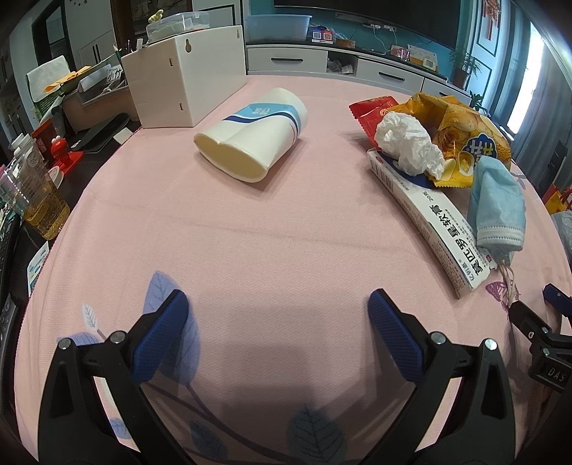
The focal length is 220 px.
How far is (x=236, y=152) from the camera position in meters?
0.144

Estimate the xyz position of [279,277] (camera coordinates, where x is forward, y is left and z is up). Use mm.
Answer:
(124, -1, -27)

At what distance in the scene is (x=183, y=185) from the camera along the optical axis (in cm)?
17.1

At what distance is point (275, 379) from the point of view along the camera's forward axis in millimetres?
90

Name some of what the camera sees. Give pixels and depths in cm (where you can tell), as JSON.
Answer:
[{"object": "pink tablecloth", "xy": [268, 233], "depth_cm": 14.2}, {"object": "yellow chip bag", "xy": [461, 143]}, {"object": "crumpled tissue", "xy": [408, 147], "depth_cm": 12.3}, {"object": "squashed white paper cup", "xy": [254, 134], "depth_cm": 14.8}, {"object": "long white box", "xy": [429, 215], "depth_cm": 12.3}, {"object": "blue face mask", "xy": [497, 207]}]

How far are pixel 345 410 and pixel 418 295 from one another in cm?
8.1

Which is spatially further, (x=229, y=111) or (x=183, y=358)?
(x=229, y=111)

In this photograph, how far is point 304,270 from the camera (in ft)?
0.414

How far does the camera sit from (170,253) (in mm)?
133

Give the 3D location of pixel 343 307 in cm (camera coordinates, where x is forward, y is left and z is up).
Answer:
(11.2, -3.6, -4.2)

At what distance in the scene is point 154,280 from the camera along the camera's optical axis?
0.396 ft

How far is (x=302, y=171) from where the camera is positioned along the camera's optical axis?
17.8cm

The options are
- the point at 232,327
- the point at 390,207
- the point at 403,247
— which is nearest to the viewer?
the point at 232,327

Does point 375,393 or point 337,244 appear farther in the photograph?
point 337,244

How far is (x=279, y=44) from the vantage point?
119.3 centimetres

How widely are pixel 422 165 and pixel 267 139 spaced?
0.114 m

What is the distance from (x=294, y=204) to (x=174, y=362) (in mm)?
128

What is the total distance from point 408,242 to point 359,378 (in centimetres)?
9.8
